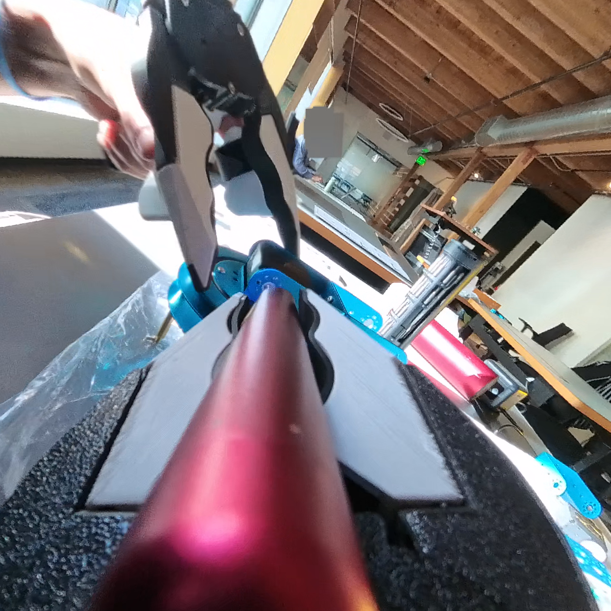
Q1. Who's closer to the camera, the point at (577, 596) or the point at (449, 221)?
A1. point at (577, 596)

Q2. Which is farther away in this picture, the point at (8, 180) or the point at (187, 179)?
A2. point at (8, 180)

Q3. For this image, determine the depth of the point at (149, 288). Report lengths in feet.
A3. 1.0

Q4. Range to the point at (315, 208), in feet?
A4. 4.6

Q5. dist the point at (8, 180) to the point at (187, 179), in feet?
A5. 7.1

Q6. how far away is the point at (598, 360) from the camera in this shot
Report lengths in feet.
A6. 15.7

